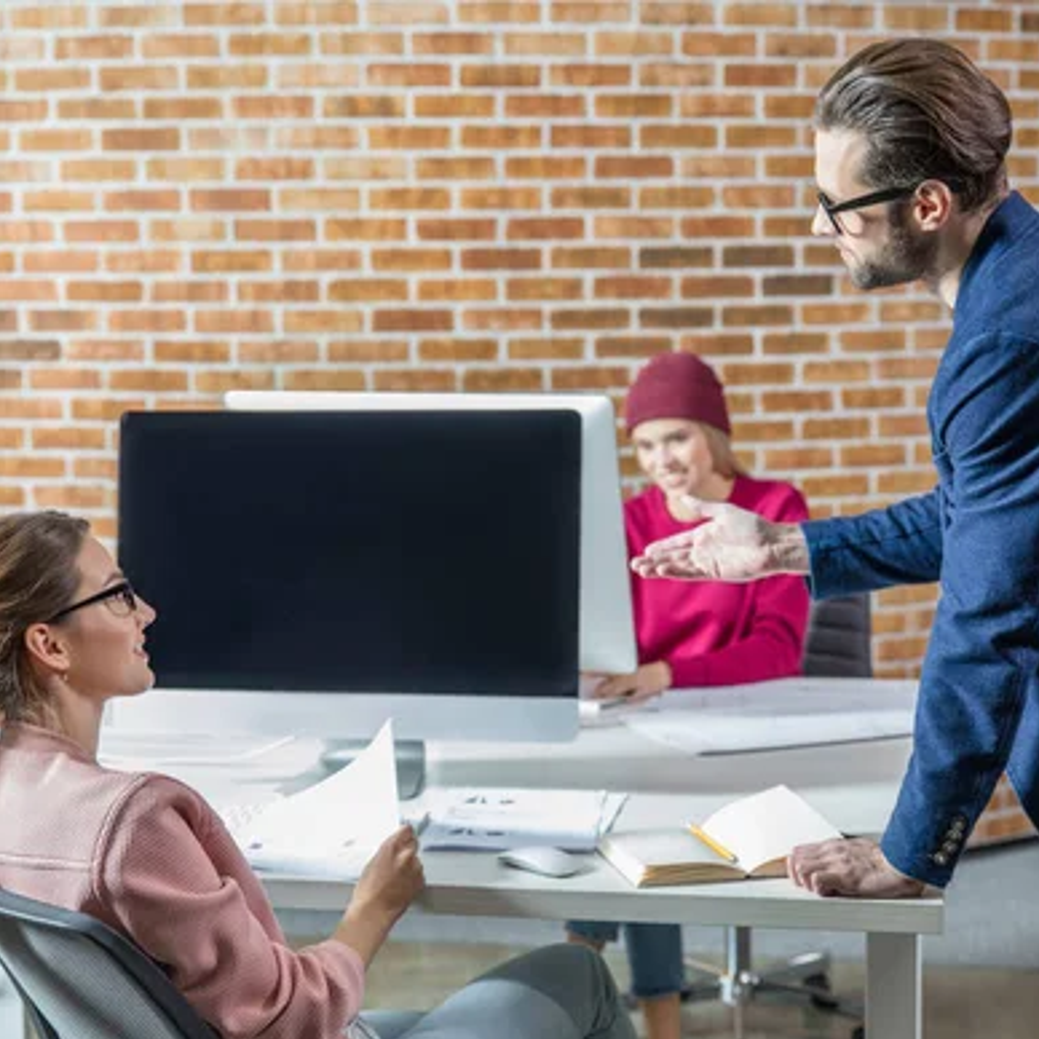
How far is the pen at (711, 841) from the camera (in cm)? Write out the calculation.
Opposite edges: (692, 824), (739, 861)
True size across the view ≈ 6.8 cm
Size in the image = sqrt((739 - 692)^2 + (861 - 824)^2) = 60 px
Focal length ≈ 1760 px
Distance = focal length * true size / size in the image = 1760 * 6.8 / 60 = 199.5 cm
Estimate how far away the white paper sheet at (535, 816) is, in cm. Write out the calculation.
Opposite edges: (425, 818), (617, 818)
True size across the view ≈ 23.4 cm
Size in the image = 617 - 425 = 192 px
Distance = focal length * true size / size in the image = 1760 * 23.4 / 192 = 214.5 cm
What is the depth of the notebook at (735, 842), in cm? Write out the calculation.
Opposite edges: (622, 876), (826, 818)
True size across the view ≈ 23.8 cm
Size in the image = sqrt((826 - 622)^2 + (876 - 818)^2) = 212 px
Distance = focal length * true size / size in the image = 1760 * 23.8 / 212 = 197.6 cm
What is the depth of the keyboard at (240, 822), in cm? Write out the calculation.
Opposite edges: (215, 809), (270, 804)
True size across the view ≈ 6.9 cm
Size in the image = sqrt((270 - 215)^2 + (809 - 804)^2) = 55 px
Distance = focal length * true size / size in the image = 1760 * 6.9 / 55 = 220.8 cm
